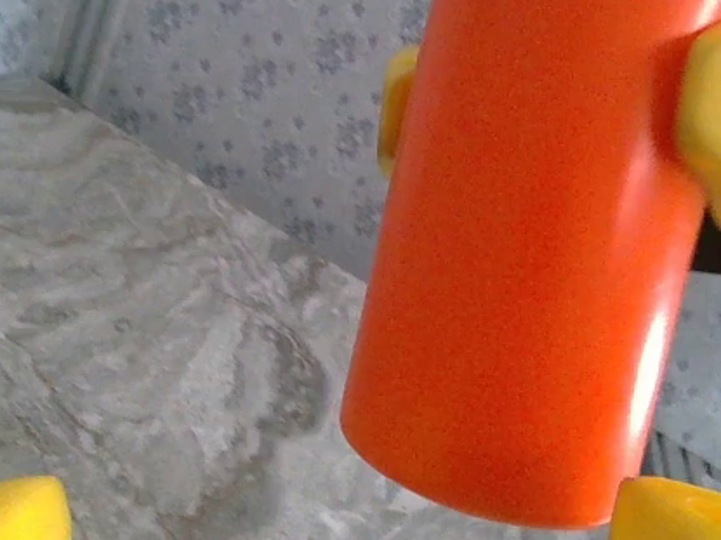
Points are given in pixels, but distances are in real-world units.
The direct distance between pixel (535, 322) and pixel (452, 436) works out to 2.2 cm.
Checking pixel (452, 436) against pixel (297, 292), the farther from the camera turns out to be pixel (297, 292).
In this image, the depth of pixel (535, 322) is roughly 10.0 cm.
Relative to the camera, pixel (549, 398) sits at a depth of 10.1 cm.
